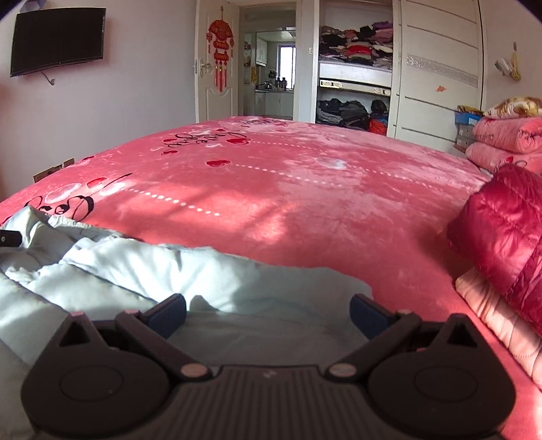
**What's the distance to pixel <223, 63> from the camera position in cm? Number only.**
214.1

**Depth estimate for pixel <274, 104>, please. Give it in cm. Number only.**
480.0

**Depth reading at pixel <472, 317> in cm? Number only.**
17.8

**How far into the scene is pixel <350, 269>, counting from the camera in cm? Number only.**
23.8

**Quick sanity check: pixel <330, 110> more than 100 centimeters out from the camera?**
Yes.

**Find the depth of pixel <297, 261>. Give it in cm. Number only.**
24.6

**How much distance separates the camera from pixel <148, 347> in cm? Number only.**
6.4

